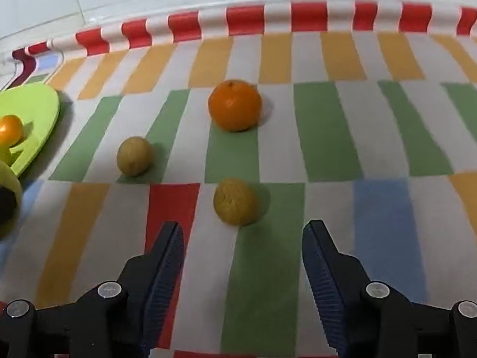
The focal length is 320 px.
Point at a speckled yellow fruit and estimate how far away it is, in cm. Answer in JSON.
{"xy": [236, 202], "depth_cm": 17.9}
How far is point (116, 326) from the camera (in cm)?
6.4
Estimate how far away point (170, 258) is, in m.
0.096
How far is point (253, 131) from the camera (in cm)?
24.9
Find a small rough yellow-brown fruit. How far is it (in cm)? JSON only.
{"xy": [134, 157], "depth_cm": 21.7}
